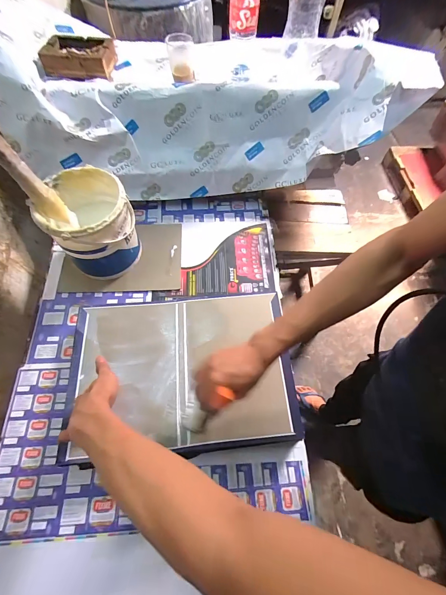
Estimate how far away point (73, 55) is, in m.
0.70
